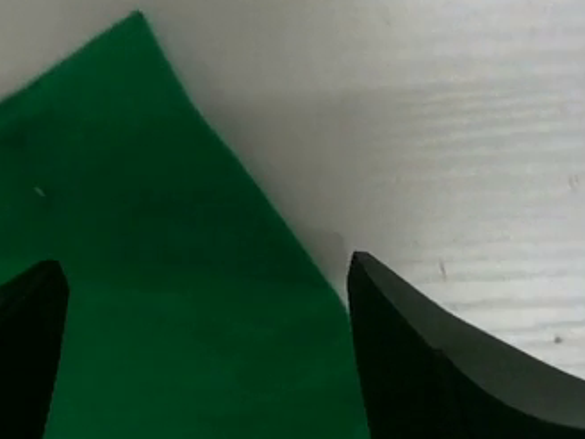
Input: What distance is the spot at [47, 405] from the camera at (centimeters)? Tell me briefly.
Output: The spot at [47, 405] appears at a camera distance of 13.3cm.
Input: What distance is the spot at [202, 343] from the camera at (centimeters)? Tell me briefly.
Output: The spot at [202, 343] appears at a camera distance of 16.3cm.
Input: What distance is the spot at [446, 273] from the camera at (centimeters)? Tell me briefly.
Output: The spot at [446, 273] appears at a camera distance of 15.9cm.
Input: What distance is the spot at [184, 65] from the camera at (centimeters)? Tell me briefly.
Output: The spot at [184, 65] appears at a camera distance of 14.0cm.
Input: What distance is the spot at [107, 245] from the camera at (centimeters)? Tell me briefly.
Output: The spot at [107, 245] appears at a camera distance of 15.4cm.
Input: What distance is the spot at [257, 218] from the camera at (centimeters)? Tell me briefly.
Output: The spot at [257, 218] appears at a camera distance of 15.3cm.
